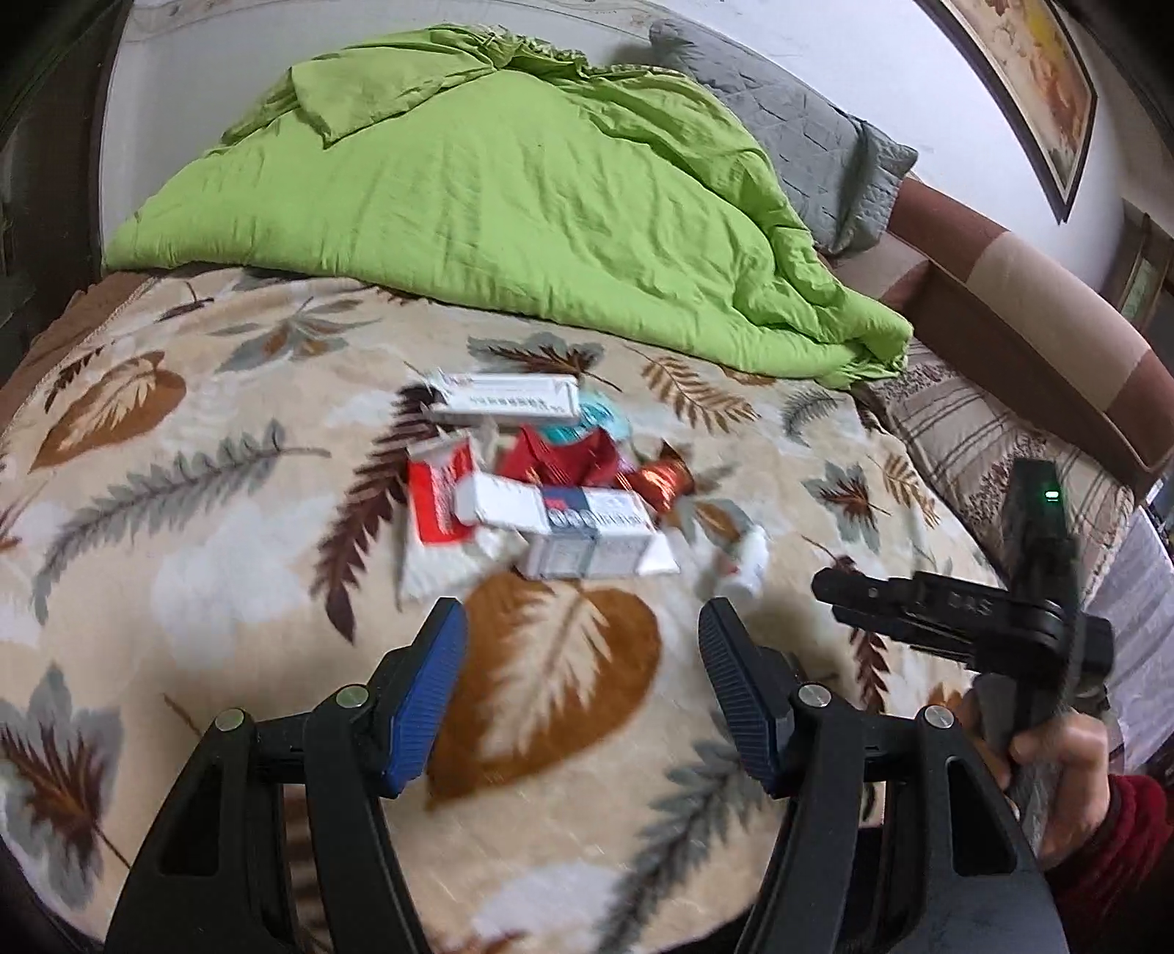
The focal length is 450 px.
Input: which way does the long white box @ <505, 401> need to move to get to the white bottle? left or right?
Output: right
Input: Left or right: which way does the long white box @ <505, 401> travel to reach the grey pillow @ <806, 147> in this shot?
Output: right
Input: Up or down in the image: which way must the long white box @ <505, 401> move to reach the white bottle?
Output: down
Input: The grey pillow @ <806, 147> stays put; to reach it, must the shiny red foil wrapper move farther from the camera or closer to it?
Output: farther
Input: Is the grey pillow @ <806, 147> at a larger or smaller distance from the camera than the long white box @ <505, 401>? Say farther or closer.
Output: farther
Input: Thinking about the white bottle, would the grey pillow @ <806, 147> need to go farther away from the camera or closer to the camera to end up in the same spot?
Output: closer
